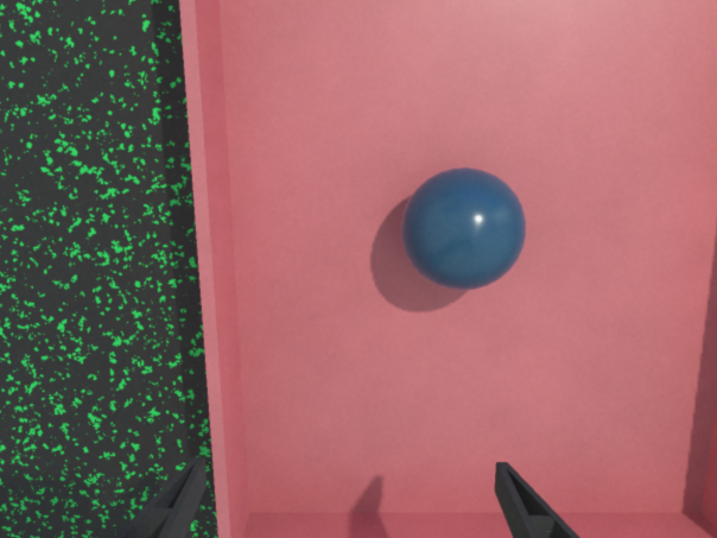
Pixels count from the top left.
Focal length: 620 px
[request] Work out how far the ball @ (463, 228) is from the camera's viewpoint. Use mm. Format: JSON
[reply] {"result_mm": 172}
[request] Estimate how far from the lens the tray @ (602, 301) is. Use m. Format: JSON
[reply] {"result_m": 0.216}
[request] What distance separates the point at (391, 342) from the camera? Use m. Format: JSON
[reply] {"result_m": 0.218}
